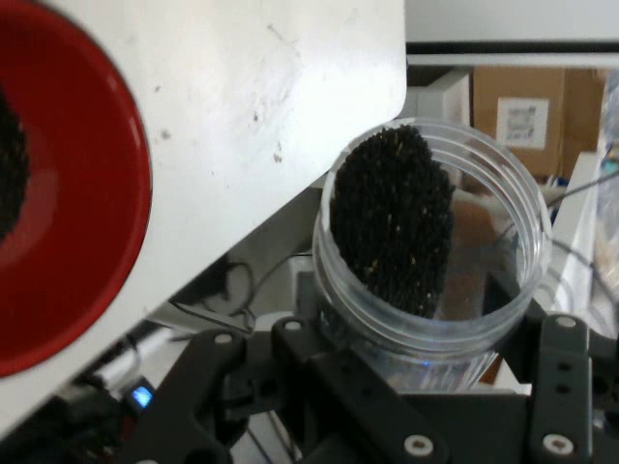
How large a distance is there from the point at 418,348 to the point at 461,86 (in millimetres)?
1085

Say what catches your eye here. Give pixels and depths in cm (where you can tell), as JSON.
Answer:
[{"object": "white table", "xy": [271, 106], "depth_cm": 48.0}, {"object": "clear jar", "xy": [430, 251]}, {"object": "red bowl", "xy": [92, 221], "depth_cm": 30.2}]

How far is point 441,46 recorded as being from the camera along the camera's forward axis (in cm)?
82.6

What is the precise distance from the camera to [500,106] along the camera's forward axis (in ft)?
3.96

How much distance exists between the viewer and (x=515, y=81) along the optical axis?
46.04 inches

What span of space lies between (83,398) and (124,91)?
500 mm

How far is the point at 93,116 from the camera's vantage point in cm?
28.6

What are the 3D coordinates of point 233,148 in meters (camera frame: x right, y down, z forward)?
(-0.059, -0.063, 0.446)

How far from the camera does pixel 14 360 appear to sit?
25.1 cm

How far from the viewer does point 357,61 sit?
59.2cm

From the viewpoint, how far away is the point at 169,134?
389mm

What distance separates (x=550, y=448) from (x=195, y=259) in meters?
0.35

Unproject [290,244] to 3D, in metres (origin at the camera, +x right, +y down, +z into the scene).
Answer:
(-0.050, 0.033, 1.481)

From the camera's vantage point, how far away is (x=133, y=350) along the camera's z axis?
1.00 metres

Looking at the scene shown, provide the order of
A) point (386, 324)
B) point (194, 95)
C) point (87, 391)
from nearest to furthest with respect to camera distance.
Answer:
point (386, 324) < point (194, 95) < point (87, 391)

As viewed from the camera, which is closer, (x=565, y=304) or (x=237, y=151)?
(x=237, y=151)

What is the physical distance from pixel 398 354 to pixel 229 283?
3.816 feet
